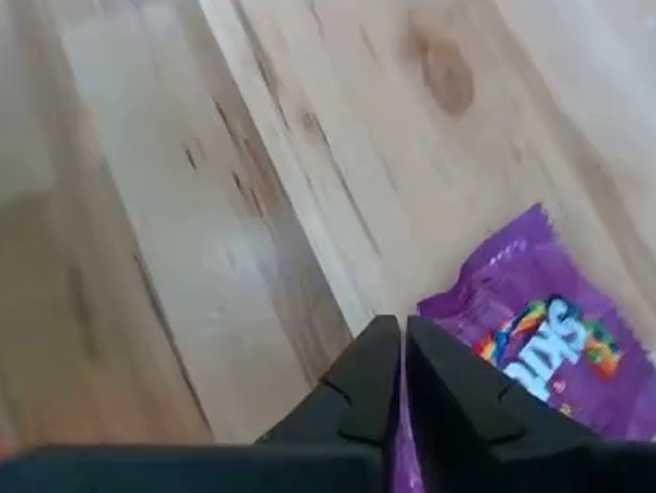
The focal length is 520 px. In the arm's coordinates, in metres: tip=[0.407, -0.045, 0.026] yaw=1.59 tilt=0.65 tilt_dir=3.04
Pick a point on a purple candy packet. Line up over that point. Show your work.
Purple candy packet: pixel (547, 344)
Going straight down, the gripper lands at: (384, 360)
Error right in the image ≈ 0.044 m
Error up in the image ≈ 0.003 m
Image right, in the arm's axes = (cos(yaw), sin(yaw)) = (cos(1.59), sin(1.59)) = (-0.019, 1.000)
Image up, in the arm's axes = (-sin(yaw), cos(yaw)) = (-1.000, -0.019)
Move = error right · image right + error up · image up = 0.044 · (-0.019, 1.000) + 0.003 · (-1.000, -0.019) = (-0.004, 0.044) m
New position = tip + move = (0.407, -0.045) + (-0.004, 0.044) = (0.403, -0.001) m
Length of the move = √((-0.004)² + 0.044²) = 0.044 m
Lined up already (within 0.02 m)? 0.044 ≥ 0.02, so no
